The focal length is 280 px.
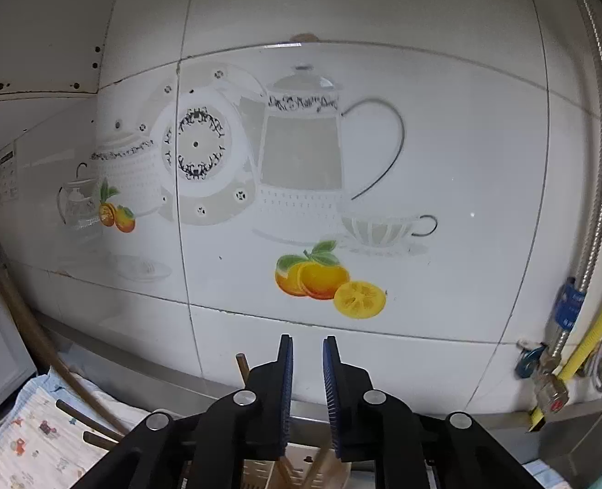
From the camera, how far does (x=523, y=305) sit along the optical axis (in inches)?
8.09

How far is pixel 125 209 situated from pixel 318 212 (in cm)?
20.8

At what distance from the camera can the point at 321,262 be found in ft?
0.78

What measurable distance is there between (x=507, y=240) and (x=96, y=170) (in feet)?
1.39

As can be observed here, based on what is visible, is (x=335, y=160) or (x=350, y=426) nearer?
(x=350, y=426)

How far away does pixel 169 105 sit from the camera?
0.22 m

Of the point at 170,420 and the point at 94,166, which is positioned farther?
the point at 94,166

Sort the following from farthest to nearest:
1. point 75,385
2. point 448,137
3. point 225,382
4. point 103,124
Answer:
point 75,385, point 225,382, point 103,124, point 448,137

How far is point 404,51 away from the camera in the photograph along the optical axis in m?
0.17

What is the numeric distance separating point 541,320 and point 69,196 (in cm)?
57.7

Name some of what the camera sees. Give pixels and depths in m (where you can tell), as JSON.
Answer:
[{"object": "patterned cloth", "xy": [25, 453]}, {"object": "tiled wall", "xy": [305, 191], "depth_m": 0.222}]

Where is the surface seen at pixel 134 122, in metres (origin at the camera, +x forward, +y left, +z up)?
(0.232, 0.167, 0.129)

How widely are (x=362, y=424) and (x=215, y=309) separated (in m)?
0.24

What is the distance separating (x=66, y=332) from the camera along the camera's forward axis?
1.167 ft

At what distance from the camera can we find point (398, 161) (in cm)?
20.0

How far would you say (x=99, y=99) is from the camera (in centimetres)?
23.2

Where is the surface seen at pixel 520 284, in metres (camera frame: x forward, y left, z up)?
(0.202, -0.202, -0.031)

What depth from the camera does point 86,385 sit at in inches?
13.60
